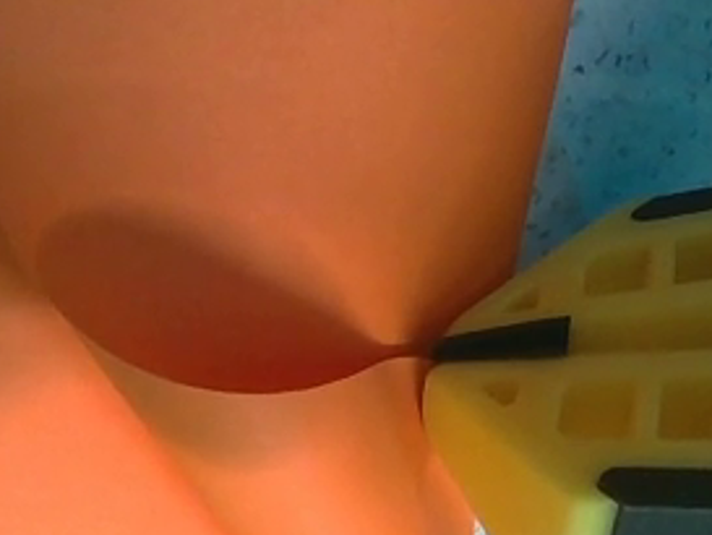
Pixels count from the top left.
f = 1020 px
How far does the camera sit from the spot at pixel (x=311, y=236)?
Options: 20.4 centimeters | 13.9 centimeters
Answer: 13.9 centimeters
Can you tell if the spot at pixel (x=282, y=452) is closer to the camera than the spot at pixel (x=603, y=50)?
Options: Yes | No
Answer: Yes
the spot at pixel (x=56, y=137) or the spot at pixel (x=134, y=523) nearer to camera
Options: the spot at pixel (x=134, y=523) | the spot at pixel (x=56, y=137)
Answer: the spot at pixel (x=56, y=137)
i need the depth for the spot at pixel (x=196, y=499)
Options: 29.9 centimeters | 13.9 centimeters
Answer: 13.9 centimeters
Give me the range from the camera to the spot at pixel (x=434, y=397).
Options: 22.5 centimeters | 7.0 centimeters | 10.3 centimeters | 15.3 centimeters
Answer: 15.3 centimeters
